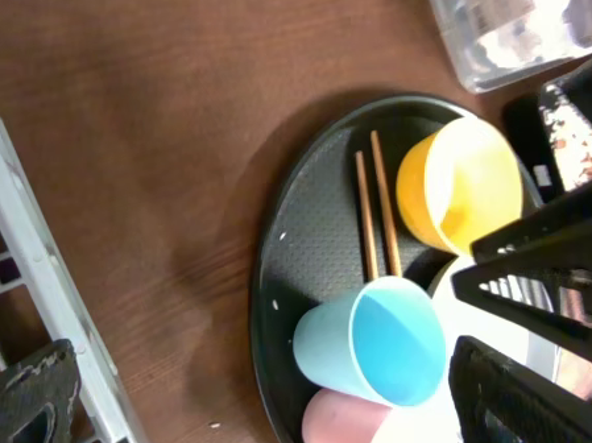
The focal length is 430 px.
<question>Straight-line distance, gripper fingertips to the pink cup at (343, 419)? Round it.</question>
<answer>21cm.</answer>
<question>What's the distance from the claw tips to the yellow bowl at (458, 185)? Round it.</question>
<answer>37cm.</answer>
<question>Please estimate how far the round black tray at (309, 266) lies ahead of the gripper tips along its pointing axis. Round it.</question>
<answer>21cm.</answer>
<question>Looking at the image, how far left or right of the fingertips is the round black tray at (309, 266)? Round it.</question>
<answer>3cm right.</answer>
